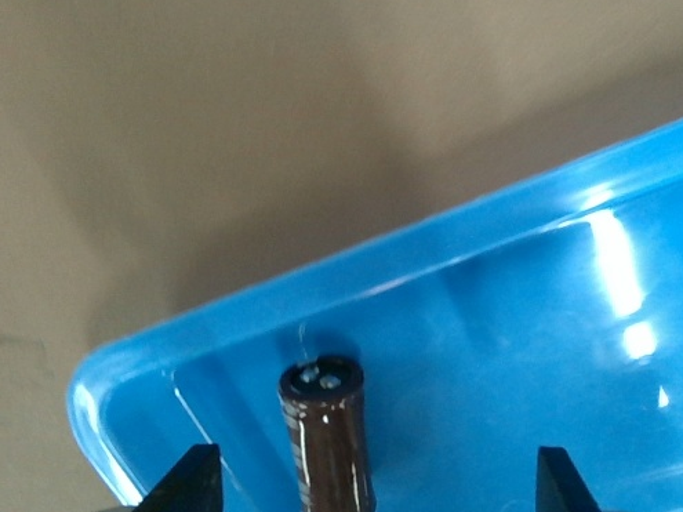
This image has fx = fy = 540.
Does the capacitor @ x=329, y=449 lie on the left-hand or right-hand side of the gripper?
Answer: left
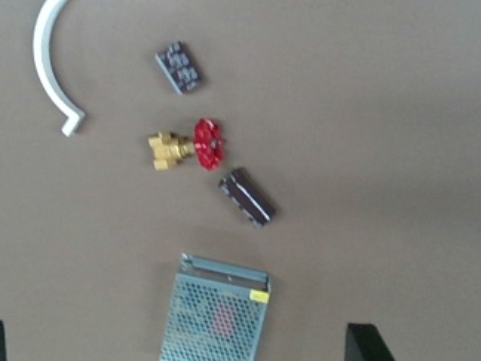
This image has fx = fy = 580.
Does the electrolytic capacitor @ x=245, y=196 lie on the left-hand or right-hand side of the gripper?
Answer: right
